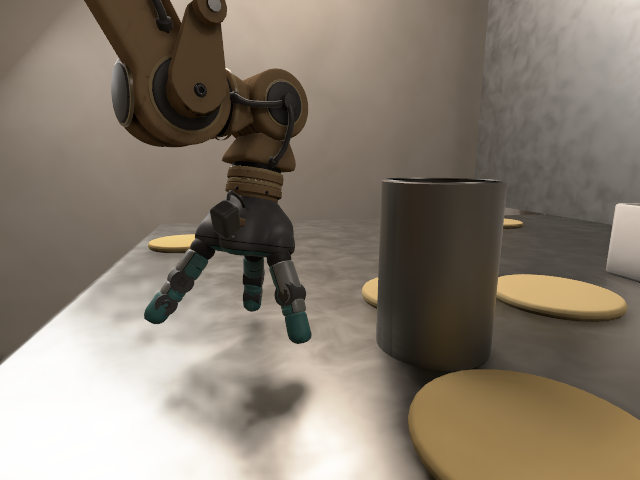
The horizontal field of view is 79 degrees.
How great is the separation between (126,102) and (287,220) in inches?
7.07

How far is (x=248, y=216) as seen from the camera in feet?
1.235

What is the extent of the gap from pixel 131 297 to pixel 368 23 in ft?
6.493

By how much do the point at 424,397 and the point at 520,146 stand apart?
171.6 cm

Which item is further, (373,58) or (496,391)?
(373,58)

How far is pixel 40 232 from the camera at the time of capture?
1.897m

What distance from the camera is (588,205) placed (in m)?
1.408

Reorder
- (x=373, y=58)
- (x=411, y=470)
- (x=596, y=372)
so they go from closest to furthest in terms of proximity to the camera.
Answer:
(x=411, y=470)
(x=596, y=372)
(x=373, y=58)

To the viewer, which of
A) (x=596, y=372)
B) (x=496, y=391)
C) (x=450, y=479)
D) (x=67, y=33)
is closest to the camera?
(x=450, y=479)

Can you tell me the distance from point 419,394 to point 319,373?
9.9cm

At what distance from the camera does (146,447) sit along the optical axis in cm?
27.5

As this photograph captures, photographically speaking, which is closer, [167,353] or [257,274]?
[167,353]

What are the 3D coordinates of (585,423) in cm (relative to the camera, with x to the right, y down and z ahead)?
(19.3, 13.3, 28.3)

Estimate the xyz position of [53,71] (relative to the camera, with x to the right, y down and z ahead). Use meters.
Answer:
(-1.220, -0.771, 1.784)

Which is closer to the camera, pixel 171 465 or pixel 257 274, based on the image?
pixel 171 465

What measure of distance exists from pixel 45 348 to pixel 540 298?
617mm

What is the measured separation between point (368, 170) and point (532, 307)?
1740 millimetres

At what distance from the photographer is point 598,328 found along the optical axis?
0.481 m

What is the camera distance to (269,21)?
1.939 metres

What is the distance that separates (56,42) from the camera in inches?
69.49

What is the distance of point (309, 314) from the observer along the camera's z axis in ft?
1.705

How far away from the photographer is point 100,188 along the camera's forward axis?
75.49 inches

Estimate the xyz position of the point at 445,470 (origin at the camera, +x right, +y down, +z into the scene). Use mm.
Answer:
(77, 142, 239)
